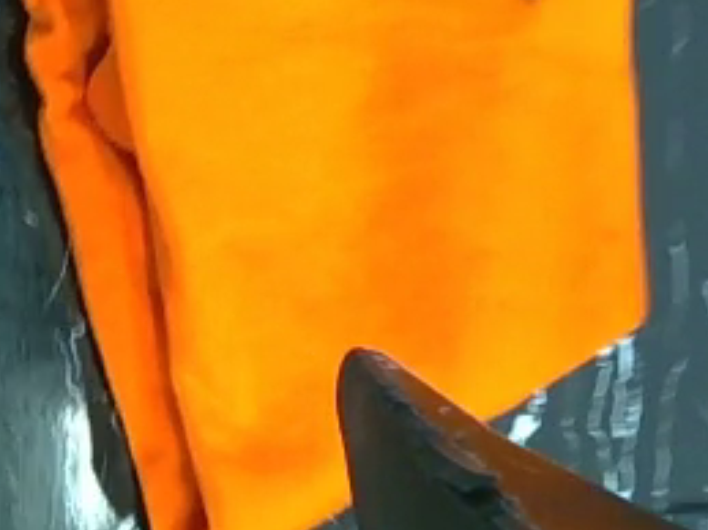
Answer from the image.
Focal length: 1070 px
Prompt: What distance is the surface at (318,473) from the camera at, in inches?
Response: Roughly 11.7 in from the viewpoint.

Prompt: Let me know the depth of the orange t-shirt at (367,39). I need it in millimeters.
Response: Roughly 298 mm from the viewpoint.

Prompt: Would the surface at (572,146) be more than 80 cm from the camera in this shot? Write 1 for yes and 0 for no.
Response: 0

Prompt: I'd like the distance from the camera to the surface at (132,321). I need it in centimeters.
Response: Approximately 27.4 cm.

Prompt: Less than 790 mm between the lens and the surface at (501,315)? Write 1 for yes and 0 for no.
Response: 1

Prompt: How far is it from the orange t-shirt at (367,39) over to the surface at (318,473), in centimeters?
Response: That's roughly 12.0 cm.

